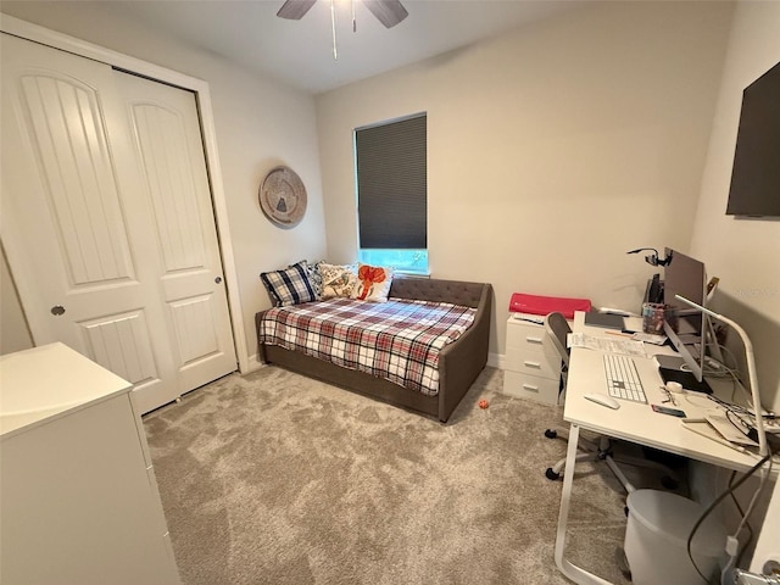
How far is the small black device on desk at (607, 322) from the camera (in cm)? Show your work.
Edges: (584, 317), (624, 323)
Real size ≈ 26.6 cm
Size in pixels = √((624 - 584)² + (323 - 317)²) = 40 px
Focal length ≈ 310 px
Distance from the camera = focal length · real size / size in pixels = 310 · 26.6 / 40 = 206.2 cm
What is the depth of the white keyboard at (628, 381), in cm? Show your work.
Edges: (604, 354), (647, 403)
Real size ≈ 27.9 cm
Size in pixels = √((647 - 604)² + (403 - 354)²) = 65 px
Distance from the camera = focal length · real size / size in pixels = 310 · 27.9 / 65 = 133.1 cm
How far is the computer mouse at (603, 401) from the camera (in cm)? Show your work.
Edges: (585, 394), (619, 407)
Real size ≈ 14.0 cm
Size in pixels = √((619 - 585)² + (407 - 394)²) = 36 px
Distance from the camera = focal length · real size / size in pixels = 310 · 14.0 / 36 = 120.6 cm
